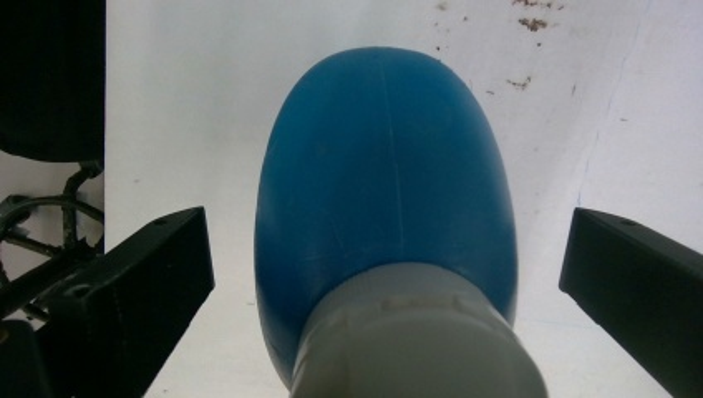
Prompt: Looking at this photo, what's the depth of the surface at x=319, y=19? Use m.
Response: 0.202

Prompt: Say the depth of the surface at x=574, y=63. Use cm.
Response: 21.3

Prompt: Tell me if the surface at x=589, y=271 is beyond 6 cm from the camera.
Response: yes

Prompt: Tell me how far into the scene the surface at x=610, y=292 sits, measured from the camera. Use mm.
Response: 80

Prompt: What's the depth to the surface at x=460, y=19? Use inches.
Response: 8.0

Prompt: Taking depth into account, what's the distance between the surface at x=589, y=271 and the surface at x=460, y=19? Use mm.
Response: 169

